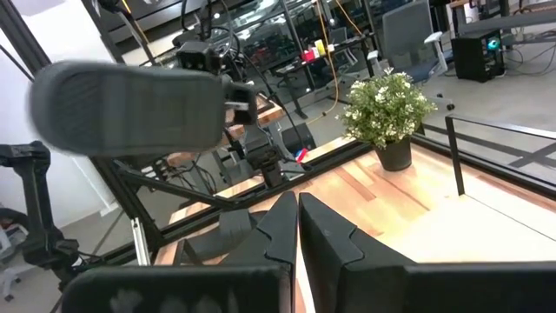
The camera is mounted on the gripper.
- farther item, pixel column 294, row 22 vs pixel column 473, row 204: pixel column 294, row 22
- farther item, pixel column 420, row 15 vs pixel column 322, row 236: pixel column 420, row 15
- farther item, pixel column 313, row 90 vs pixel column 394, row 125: pixel column 313, row 90
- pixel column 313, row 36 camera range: 4.48 metres
